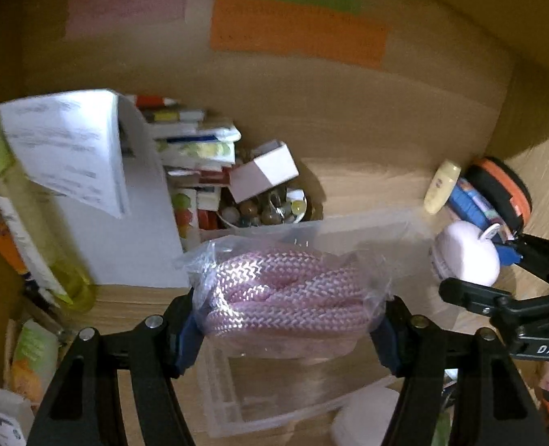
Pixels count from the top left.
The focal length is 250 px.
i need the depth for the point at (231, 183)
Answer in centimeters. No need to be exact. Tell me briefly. Maybe 25 centimeters.
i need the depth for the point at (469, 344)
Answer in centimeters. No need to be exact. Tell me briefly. Maybe 6 centimeters.
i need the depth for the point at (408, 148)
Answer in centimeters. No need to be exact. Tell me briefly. Maybe 34 centimeters.
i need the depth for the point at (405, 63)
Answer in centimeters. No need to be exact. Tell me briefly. Maybe 24 centimeters.
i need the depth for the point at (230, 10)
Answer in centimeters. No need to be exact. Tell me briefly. Maybe 18 centimeters.
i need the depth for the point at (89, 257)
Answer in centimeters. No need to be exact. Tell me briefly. Maybe 20 centimeters.
